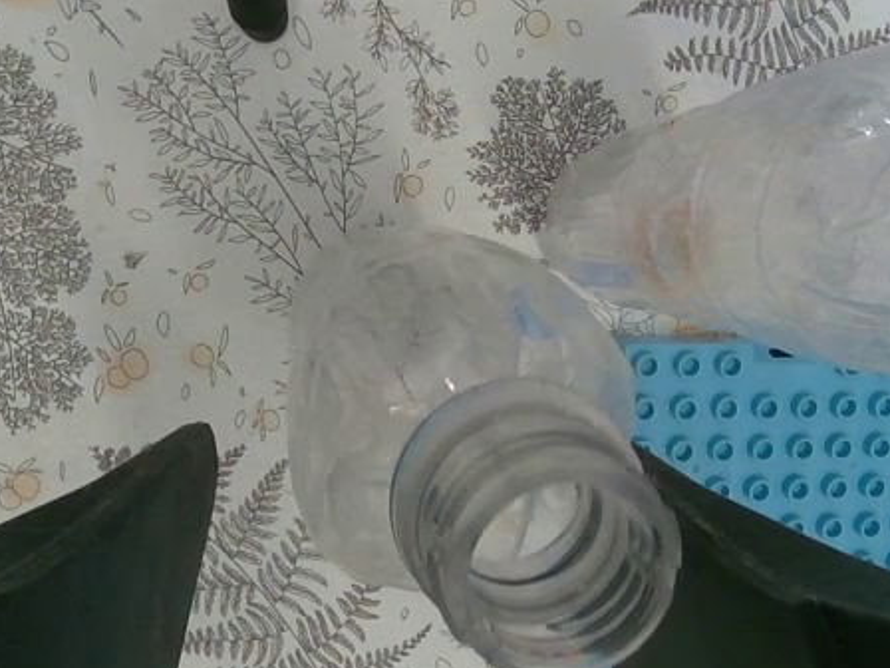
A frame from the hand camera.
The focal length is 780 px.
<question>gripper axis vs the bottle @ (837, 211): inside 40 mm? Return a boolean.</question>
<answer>False</answer>
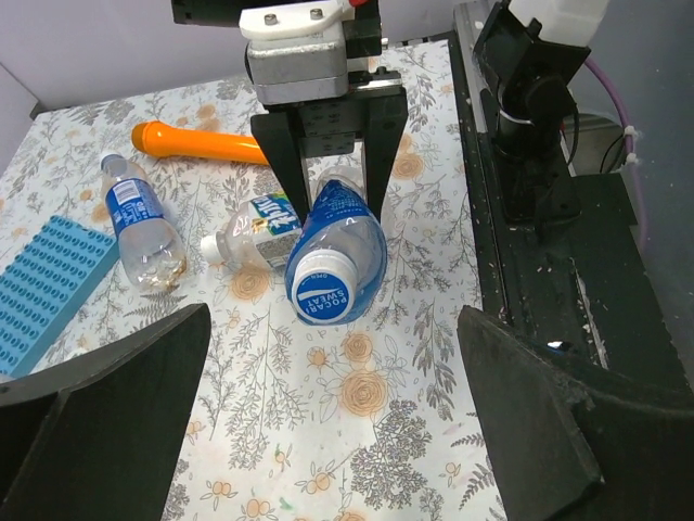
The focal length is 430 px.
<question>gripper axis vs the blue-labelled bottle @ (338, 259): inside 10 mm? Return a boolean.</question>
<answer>False</answer>
